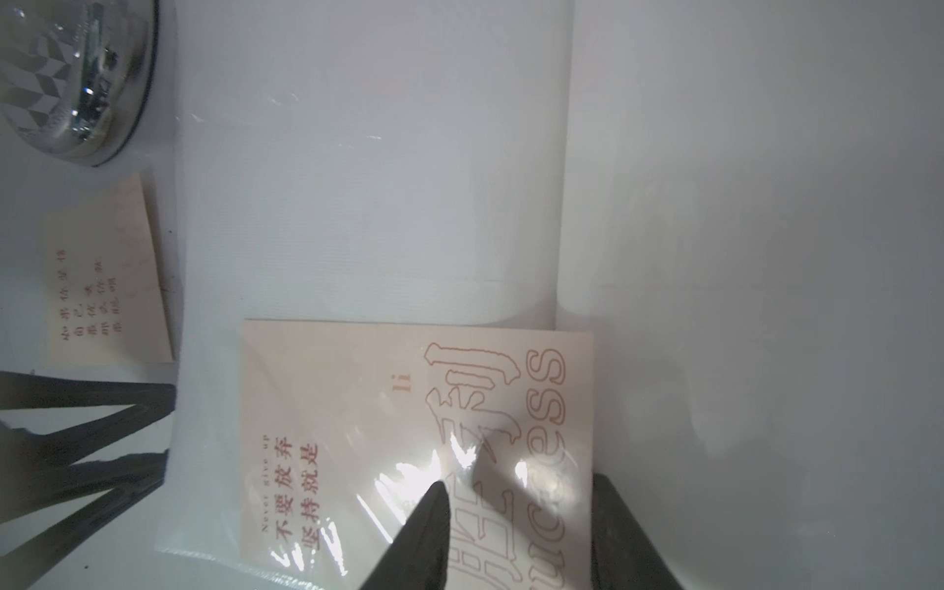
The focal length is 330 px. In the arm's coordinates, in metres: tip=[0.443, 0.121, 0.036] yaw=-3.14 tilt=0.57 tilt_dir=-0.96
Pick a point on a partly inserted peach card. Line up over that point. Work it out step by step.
Partly inserted peach card: at (381, 408)
Going straight down, the gripper lands at: (513, 469)
Offset right in the picture ≈ -0.053 m
Offset up in the picture ≈ 0.012 m
Picture right, in the arm's axes = (cos(yaw), sin(yaw)) = (cos(-3.14), sin(-3.14)) = (-1.000, -0.002)
Picture up, in the arm's axes = (-sin(yaw), cos(yaw)) = (0.002, -1.000)
Move = offset right × picture right + offset up × picture up = -0.053 × (-1.000, -0.002) + 0.012 × (0.002, -1.000) = (0.053, -0.012) m
Target = tip + move = (0.443, 0.121) + (0.053, -0.012) = (0.496, 0.109) m
Length of the move = √(0.053² + (-0.012)²) = 0.054 m
Lined up before the move (within 0.02 m)? 0.054 ≥ 0.02, so no
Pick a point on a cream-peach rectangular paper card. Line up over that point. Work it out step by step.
Cream-peach rectangular paper card: at (106, 324)
Going straight down, the gripper lands at: (513, 469)
Offset right in the picture ≈ -0.276 m
Offset up in the picture ≈ 0.034 m
Picture right, in the arm's axes = (cos(yaw), sin(yaw)) = (cos(-3.14), sin(-3.14)) = (-1.000, -0.002)
Picture up, in the arm's axes = (-sin(yaw), cos(yaw)) = (0.002, -1.000)
Move = offset right × picture right + offset up × picture up = -0.276 × (-1.000, -0.002) + 0.034 × (0.002, -1.000) = (0.276, -0.033) m
Target = tip + move = (0.443, 0.121) + (0.276, -0.033) = (0.719, 0.088) m
Length of the move = √(0.276² + (-0.033)²) = 0.278 m
Lined up before the move (within 0.02 m)? 0.278 ≥ 0.02, so no
